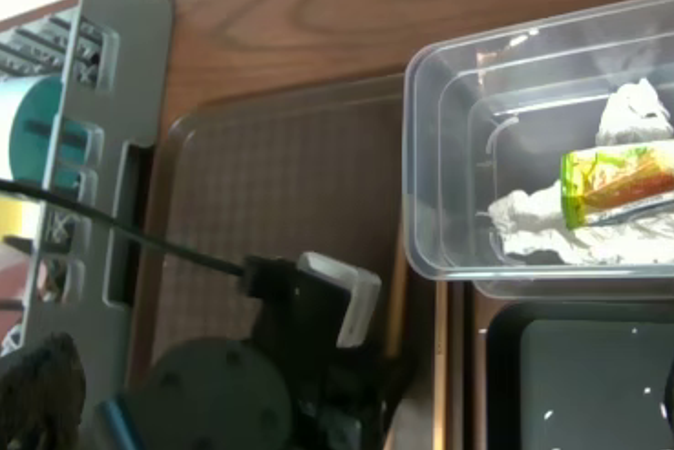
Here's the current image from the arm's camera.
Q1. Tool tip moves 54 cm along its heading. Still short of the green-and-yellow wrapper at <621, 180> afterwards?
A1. no

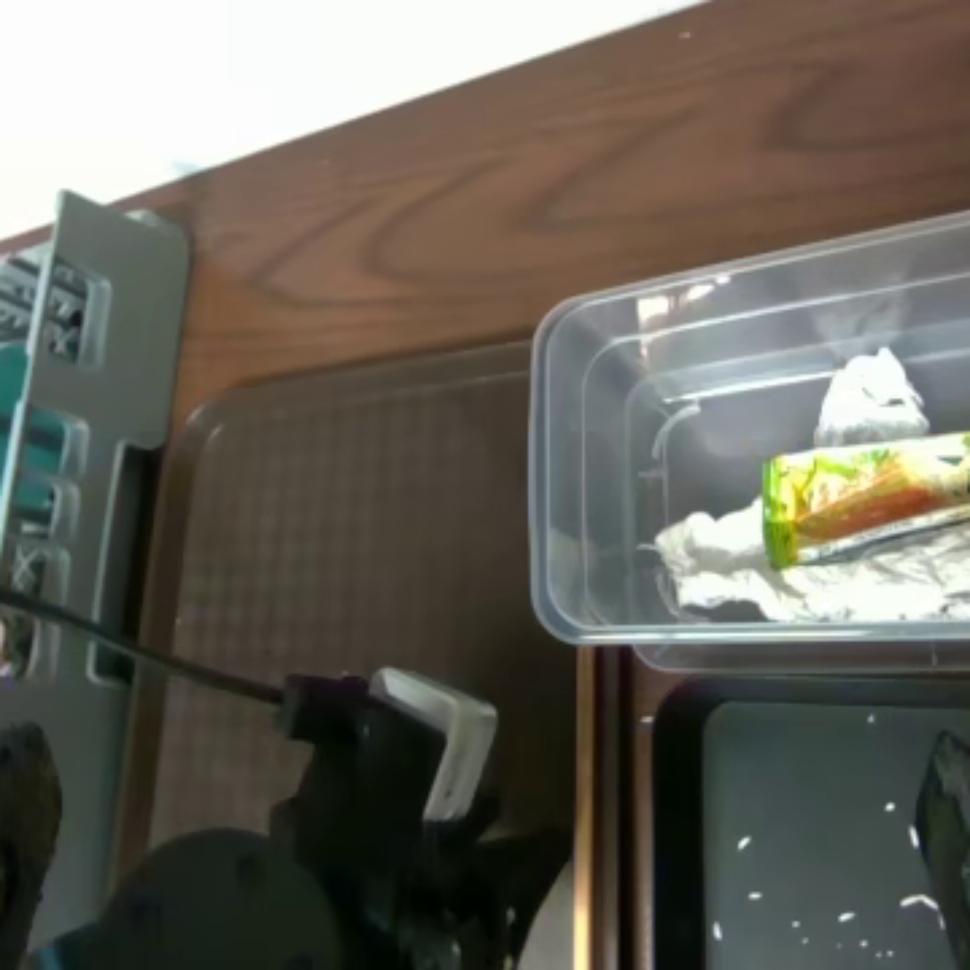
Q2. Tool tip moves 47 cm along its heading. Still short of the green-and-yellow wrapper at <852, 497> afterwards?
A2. no

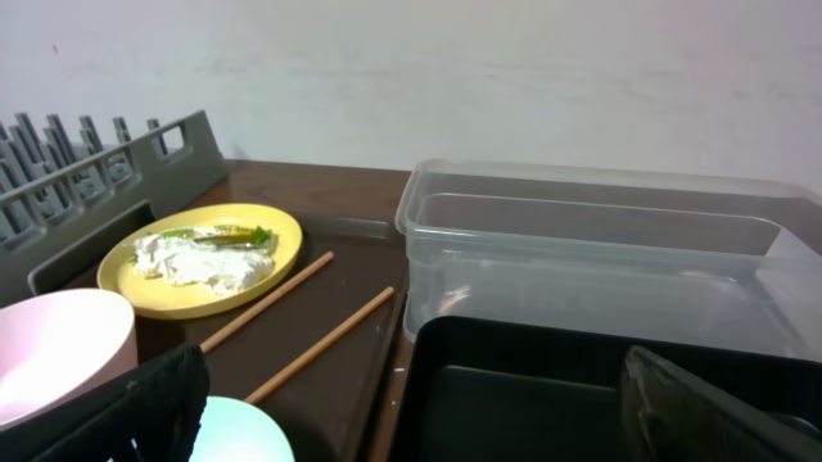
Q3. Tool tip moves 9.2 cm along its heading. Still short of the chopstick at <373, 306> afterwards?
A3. yes

